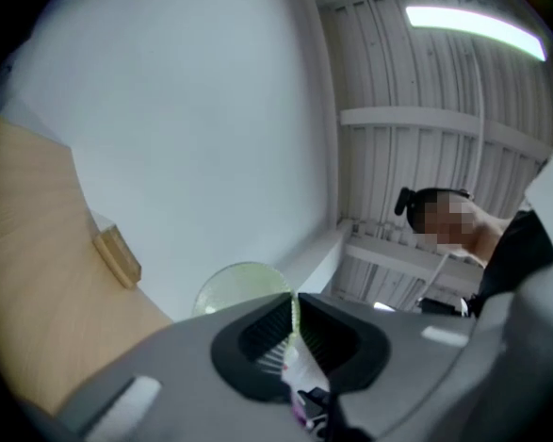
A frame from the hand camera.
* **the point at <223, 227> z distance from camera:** 0.78 meters
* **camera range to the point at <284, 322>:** 0.09 meters
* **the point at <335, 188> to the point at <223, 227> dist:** 1.24 meters
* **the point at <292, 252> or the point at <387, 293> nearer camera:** the point at <292, 252>
